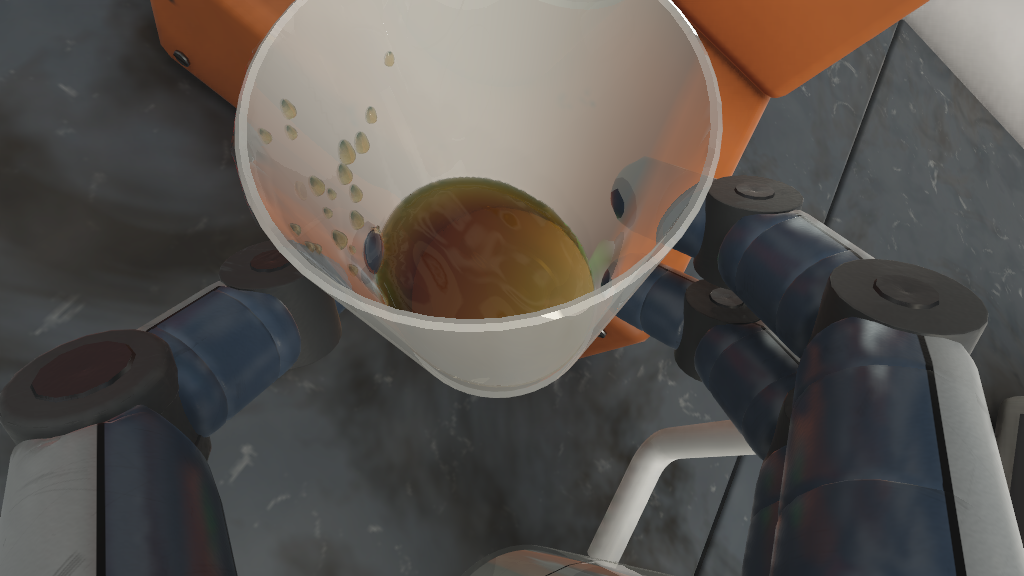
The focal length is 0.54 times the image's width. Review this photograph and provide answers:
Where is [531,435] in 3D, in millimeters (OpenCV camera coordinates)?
(9, 66, 254)

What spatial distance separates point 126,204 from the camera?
0.21 m

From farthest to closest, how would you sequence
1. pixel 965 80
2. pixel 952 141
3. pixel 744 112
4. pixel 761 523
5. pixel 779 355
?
pixel 965 80, pixel 952 141, pixel 744 112, pixel 779 355, pixel 761 523

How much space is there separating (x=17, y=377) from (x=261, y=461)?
0.14 metres

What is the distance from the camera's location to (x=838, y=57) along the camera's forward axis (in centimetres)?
23.5

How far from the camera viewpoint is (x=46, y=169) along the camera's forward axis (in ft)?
0.67

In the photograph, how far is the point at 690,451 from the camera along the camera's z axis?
0.20 metres

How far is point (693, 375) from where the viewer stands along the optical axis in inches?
4.61

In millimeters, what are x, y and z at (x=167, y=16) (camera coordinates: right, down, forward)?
(-122, -97, 202)

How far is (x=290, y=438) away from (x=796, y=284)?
0.628 feet

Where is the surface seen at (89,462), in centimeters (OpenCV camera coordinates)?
(-4.7, 2.0, 6.3)

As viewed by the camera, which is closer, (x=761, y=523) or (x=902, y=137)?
(x=761, y=523)

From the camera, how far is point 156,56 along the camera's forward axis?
0.752 feet

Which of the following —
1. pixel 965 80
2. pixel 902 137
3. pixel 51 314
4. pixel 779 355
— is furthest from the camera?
pixel 965 80

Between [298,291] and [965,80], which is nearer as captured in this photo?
[298,291]

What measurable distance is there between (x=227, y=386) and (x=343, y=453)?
143mm

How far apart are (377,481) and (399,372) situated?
44mm

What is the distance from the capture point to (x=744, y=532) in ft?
0.94

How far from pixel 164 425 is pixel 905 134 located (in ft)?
1.72

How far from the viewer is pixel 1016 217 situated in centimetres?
47.6

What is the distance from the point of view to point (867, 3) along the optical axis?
0.699ft

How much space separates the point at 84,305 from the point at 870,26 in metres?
0.31

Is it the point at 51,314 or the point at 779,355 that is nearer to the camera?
the point at 779,355
